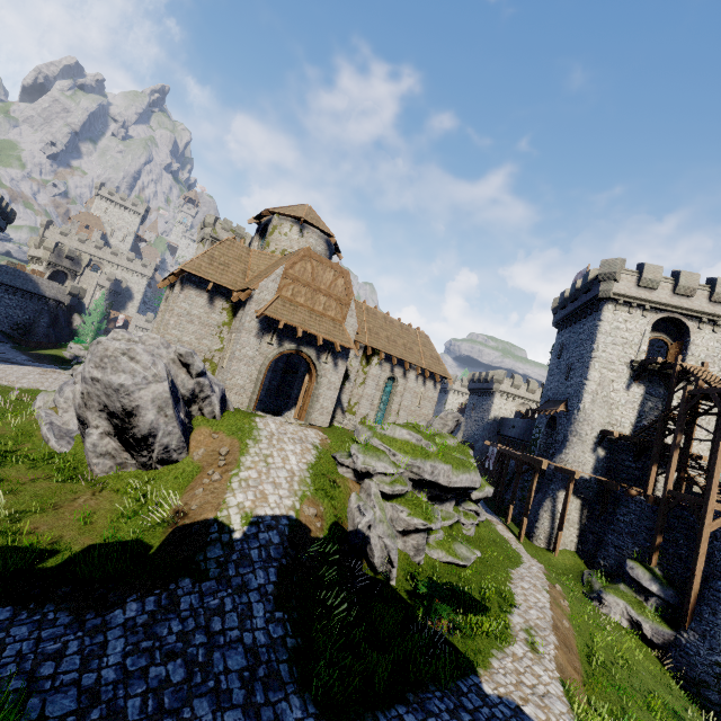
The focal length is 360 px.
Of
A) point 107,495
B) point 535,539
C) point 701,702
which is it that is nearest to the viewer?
point 107,495

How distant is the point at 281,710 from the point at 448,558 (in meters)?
11.4

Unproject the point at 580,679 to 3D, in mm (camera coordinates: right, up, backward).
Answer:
(7503, -10880, -12281)

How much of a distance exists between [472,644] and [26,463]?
664 inches

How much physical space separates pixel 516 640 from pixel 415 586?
361 centimetres

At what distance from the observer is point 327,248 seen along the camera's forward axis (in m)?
24.2

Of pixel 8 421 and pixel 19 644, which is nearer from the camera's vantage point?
pixel 19 644

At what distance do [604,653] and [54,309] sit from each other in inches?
2996

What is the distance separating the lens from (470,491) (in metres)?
20.7

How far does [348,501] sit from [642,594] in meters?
17.7

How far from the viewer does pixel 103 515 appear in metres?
11.5

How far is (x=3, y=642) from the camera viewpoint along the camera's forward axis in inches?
259

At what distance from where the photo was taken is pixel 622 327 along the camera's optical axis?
2864cm

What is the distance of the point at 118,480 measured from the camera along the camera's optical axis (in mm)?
13250

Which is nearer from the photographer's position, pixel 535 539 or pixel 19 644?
pixel 19 644

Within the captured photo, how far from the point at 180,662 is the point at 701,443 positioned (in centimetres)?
3493

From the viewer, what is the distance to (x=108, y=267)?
79938mm

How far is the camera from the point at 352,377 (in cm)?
2522

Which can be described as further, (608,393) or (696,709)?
(608,393)

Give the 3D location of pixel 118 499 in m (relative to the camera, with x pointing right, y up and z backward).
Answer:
(-8.27, -4.76, -12.34)

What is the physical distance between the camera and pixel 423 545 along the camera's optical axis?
49.6ft

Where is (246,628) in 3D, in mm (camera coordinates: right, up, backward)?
(-2518, -5891, -7938)

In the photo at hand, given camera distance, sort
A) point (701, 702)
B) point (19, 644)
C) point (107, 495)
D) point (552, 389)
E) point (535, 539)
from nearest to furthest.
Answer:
point (19, 644), point (107, 495), point (701, 702), point (535, 539), point (552, 389)
